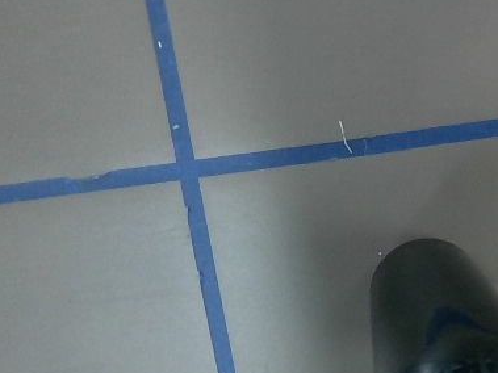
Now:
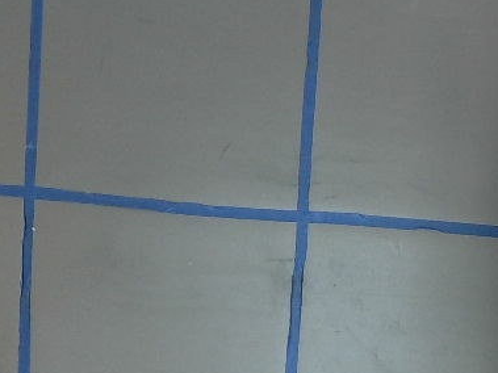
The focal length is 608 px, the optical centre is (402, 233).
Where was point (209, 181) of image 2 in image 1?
out of view
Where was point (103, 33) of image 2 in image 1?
out of view
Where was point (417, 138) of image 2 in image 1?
out of view
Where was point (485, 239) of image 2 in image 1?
[35, 203]
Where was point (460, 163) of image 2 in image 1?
out of view
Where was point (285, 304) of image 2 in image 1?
out of view
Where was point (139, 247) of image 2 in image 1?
out of view
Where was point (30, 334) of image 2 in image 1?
out of view
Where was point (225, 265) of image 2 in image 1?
out of view
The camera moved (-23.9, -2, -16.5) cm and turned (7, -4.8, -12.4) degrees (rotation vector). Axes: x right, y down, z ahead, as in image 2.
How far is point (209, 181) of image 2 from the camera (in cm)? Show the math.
Same point in image 1: out of view, so can't triangulate
Depth by eye ≈ 52.2 cm
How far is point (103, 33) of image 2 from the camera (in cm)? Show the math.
Same point in image 1: out of view, so can't triangulate
Depth by eye ≈ 51.7 cm
